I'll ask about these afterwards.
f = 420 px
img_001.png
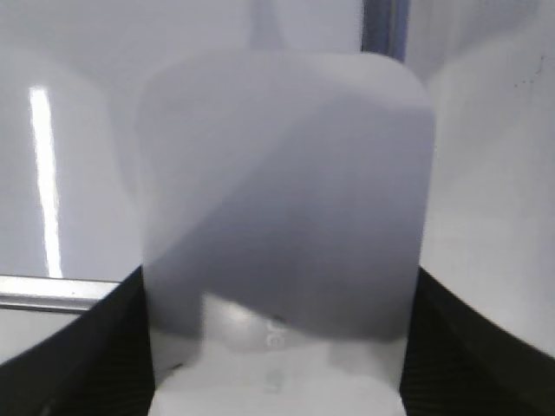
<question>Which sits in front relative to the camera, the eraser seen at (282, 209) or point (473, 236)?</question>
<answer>The eraser seen at (282, 209)</answer>
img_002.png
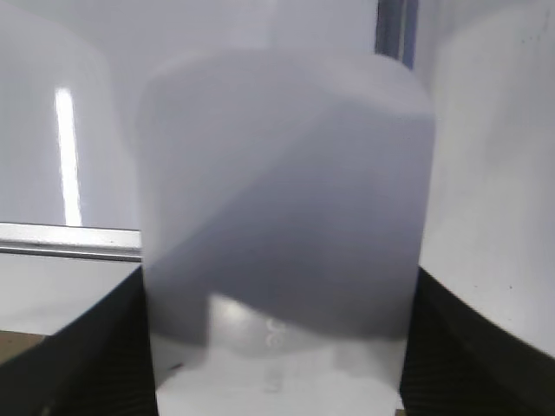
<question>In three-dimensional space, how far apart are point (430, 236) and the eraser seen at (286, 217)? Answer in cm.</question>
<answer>16.0 centimeters</answer>
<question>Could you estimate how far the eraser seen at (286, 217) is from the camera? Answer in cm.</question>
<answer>8.9 centimeters</answer>
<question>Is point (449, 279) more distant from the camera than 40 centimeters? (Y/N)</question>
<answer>N</answer>
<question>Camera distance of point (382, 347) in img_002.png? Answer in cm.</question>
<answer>10.0 centimeters</answer>
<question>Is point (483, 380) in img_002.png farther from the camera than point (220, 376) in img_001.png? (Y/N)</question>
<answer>N</answer>
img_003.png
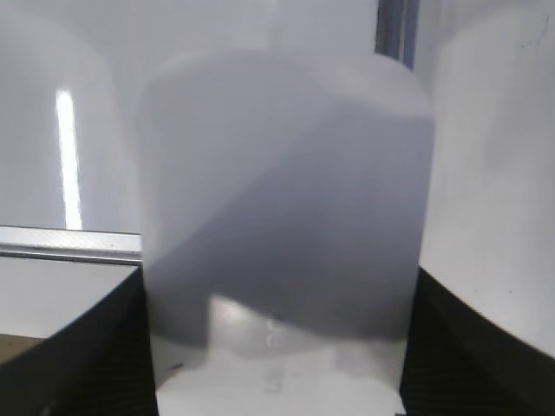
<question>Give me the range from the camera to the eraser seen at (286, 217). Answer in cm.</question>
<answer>8.7 centimeters</answer>
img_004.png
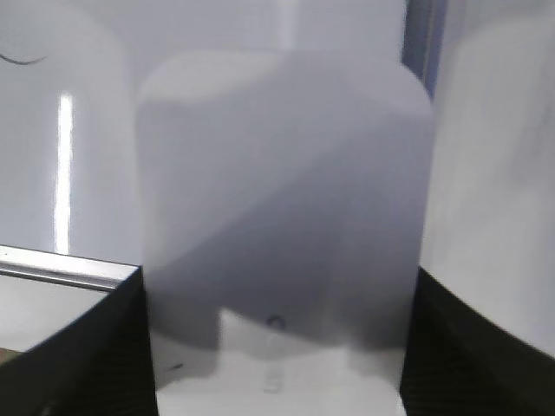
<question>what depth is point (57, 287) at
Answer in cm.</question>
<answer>26.9 centimeters</answer>
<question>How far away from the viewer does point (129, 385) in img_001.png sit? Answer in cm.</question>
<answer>8.7 centimeters</answer>
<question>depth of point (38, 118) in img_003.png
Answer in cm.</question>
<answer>23.8 centimeters</answer>
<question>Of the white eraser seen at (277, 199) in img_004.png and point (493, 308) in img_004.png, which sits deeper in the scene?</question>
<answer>Point (493, 308) in img_004.png</answer>
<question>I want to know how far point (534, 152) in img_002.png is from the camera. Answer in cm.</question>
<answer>21.2 centimeters</answer>
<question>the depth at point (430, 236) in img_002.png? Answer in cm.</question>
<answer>22.7 centimeters</answer>
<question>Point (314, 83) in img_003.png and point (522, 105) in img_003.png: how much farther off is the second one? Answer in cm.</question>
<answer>12.6 centimeters</answer>
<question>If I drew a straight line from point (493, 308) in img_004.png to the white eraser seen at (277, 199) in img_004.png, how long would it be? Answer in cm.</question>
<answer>20.4 centimeters</answer>
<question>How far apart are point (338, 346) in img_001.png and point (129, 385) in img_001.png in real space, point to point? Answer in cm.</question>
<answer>4.6 centimeters</answer>
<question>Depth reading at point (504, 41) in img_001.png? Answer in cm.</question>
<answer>18.4 centimeters</answer>
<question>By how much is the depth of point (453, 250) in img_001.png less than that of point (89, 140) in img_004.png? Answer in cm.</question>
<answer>4.0 centimeters</answer>
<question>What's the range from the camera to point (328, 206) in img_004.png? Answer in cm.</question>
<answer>8.8 centimeters</answer>
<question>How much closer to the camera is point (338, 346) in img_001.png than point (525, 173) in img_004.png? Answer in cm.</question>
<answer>12.5 centimeters</answer>
